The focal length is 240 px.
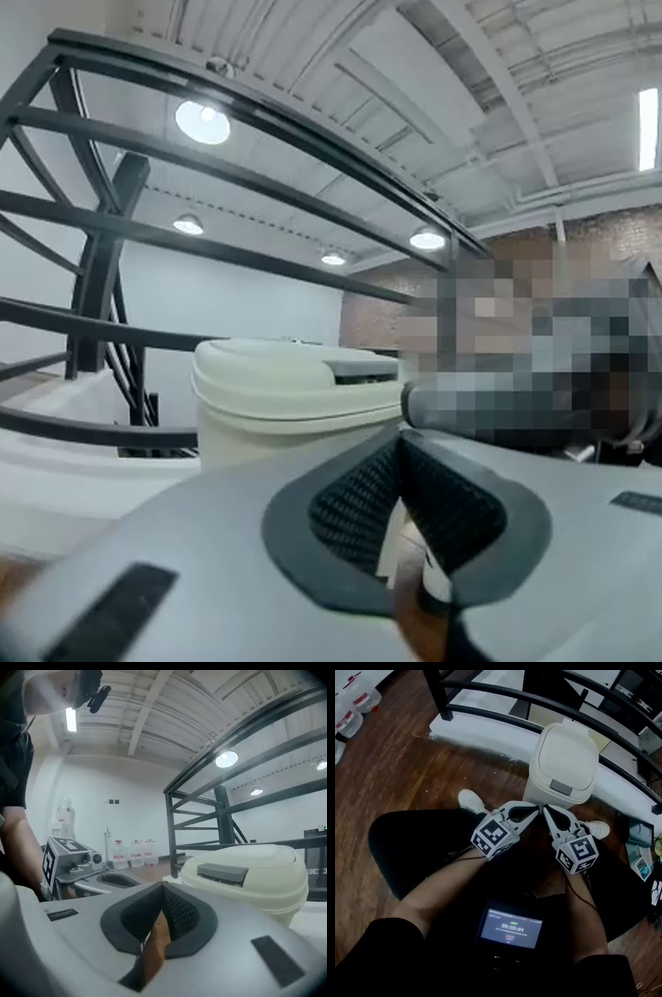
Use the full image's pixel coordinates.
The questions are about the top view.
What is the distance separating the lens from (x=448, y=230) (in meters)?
0.959

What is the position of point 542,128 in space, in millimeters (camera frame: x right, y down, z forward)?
(2481, -2590, 1607)

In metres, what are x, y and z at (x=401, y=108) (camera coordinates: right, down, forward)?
(0.626, -2.488, 1.951)

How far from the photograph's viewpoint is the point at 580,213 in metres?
2.210

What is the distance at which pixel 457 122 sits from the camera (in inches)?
71.97

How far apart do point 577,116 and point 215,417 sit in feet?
13.089

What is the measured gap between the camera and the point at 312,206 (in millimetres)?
624

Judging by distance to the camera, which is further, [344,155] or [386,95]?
[386,95]

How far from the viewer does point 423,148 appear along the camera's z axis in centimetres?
265.5

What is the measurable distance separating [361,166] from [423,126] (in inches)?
100.49

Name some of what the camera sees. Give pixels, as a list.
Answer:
- bin (288, 398)

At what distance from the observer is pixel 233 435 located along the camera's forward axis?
182 millimetres

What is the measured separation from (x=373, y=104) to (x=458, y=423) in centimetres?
349.6

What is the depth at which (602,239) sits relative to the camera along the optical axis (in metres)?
2.031

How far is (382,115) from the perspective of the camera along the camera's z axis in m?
2.307

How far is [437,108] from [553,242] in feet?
9.884
